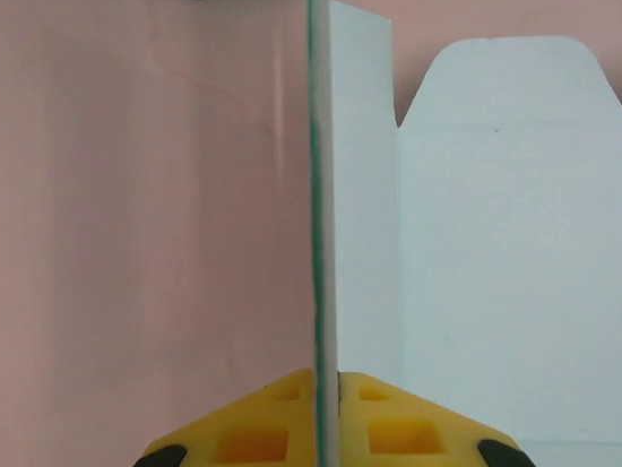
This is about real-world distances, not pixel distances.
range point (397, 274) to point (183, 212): 5.5 inches.
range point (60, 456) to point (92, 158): 7.9 inches.
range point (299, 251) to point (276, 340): 2.0 inches.
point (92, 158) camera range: 11.7 inches.
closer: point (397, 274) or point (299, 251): Point (397, 274).
